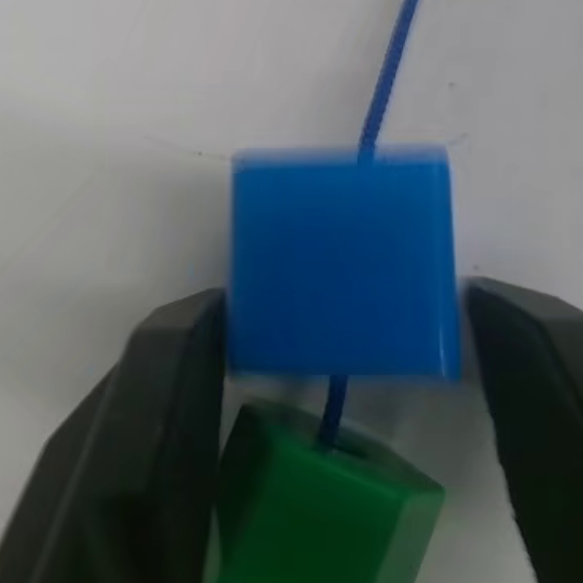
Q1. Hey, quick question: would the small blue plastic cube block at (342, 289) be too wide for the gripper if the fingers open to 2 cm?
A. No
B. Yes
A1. B

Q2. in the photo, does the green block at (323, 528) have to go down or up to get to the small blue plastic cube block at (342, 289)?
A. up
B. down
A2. A

